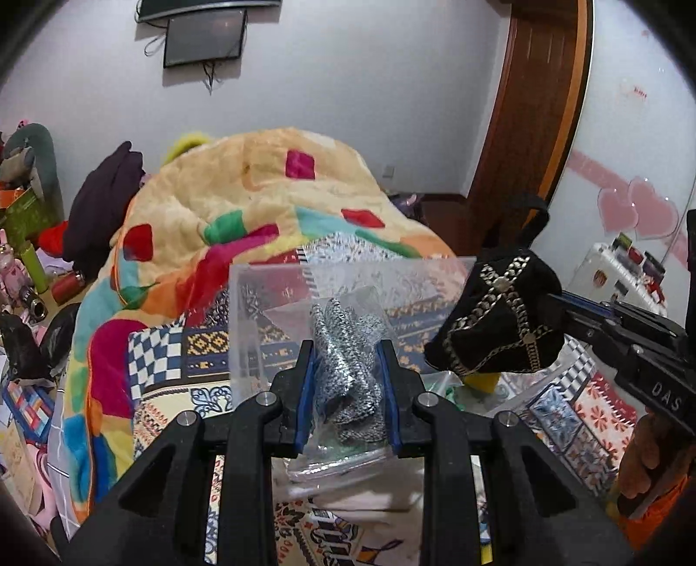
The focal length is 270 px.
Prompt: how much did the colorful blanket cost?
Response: can't tell from the photo

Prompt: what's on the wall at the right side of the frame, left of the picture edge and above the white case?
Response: pink heart decorations

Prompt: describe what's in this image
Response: A cluttered bedroom seen from a gripper camera, with black gripper jaws in front of a clear plastic box on a patterned bed and a second hand-held gripper on the right holding a small black bag with chains.

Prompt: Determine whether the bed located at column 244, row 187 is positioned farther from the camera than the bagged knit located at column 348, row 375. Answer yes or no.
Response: yes

